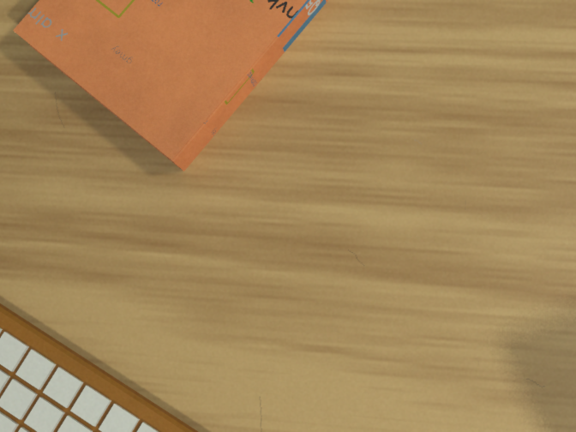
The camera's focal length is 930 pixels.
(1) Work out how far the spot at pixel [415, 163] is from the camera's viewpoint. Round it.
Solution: 21 inches
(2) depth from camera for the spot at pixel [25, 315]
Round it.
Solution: 21 inches
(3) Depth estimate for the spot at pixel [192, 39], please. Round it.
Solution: 21 inches
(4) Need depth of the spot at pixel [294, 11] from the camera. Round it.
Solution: 21 inches
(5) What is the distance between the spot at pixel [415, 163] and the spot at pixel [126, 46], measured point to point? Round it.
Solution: 7 inches
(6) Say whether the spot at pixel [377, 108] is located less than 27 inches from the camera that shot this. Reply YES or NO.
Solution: YES
